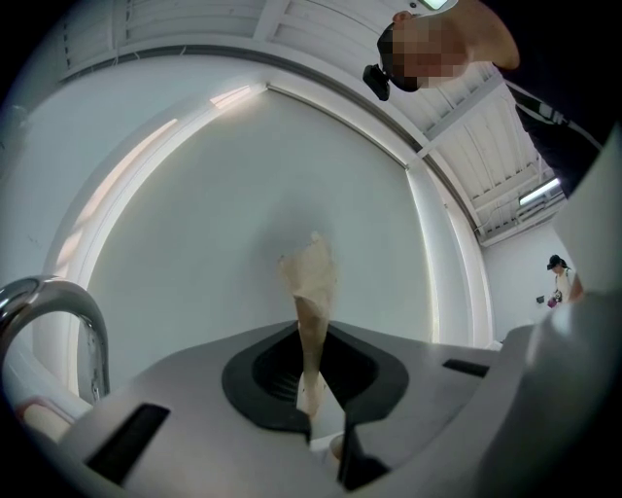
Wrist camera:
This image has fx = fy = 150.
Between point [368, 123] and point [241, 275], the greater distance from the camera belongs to point [368, 123].
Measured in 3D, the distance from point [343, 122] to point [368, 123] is 25 cm.
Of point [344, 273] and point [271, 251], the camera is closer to point [271, 251].
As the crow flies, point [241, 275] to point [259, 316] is 11 cm.
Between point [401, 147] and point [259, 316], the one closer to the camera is point [259, 316].
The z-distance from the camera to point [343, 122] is 108 cm.
